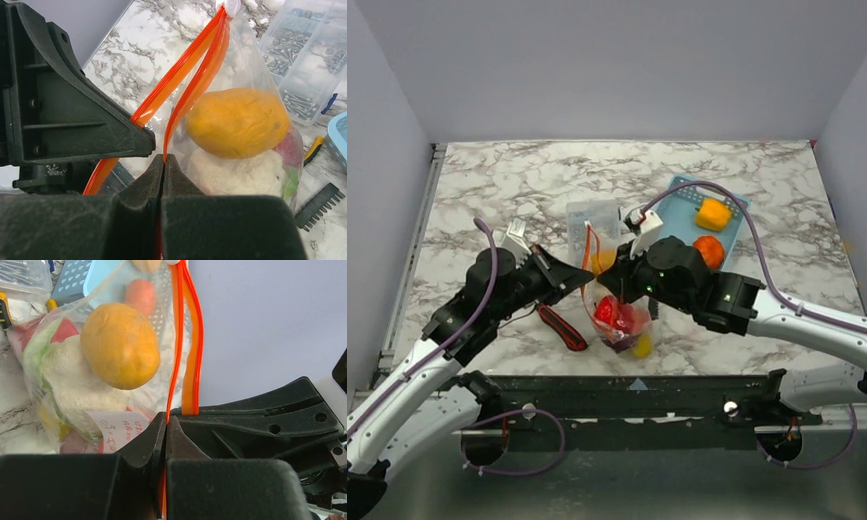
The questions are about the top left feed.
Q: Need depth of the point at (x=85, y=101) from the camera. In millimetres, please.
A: 139 mm
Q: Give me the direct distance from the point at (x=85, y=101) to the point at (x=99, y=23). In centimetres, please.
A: 55.7 cm
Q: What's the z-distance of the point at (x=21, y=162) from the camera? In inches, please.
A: 5.1 in
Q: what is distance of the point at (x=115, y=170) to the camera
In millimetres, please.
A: 456 mm
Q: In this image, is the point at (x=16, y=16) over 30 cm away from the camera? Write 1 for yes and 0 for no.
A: 0
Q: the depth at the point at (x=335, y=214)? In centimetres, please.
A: 29.2 cm
